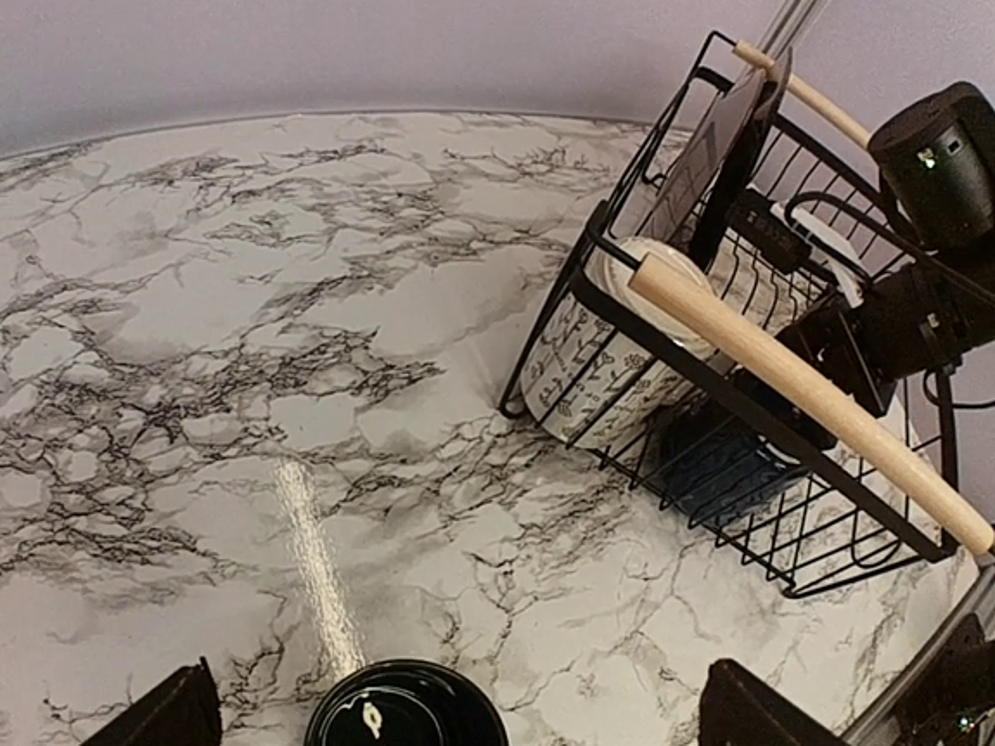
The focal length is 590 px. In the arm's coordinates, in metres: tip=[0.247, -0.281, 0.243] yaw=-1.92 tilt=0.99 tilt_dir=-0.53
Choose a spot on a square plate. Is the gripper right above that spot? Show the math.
Square plate: at (718, 139)
Spot straight below the gripper: (350, 708)
Gap right in the image ≈ 0.235 m
Gap up in the image ≈ 0.374 m
Image right, in the arm's axes = (cos(yaw), sin(yaw)) = (cos(-1.92), sin(-1.92)) = (-0.342, -0.940)
Image up, in the arm's axes = (-sin(yaw), cos(yaw)) = (0.940, -0.342)
Move = gap right × image right + gap up × image up = 0.235 × (-0.342, -0.940) + 0.374 × (0.940, -0.342) = (0.271, -0.349) m
Target = tip + move = (0.247, -0.281) + (0.271, -0.349) = (0.518, -0.630) m
Length of the move = √(0.271² + (-0.349)²) = 0.442 m
Lined up (within 0.02 m)? 0.442 ≥ 0.02, so no
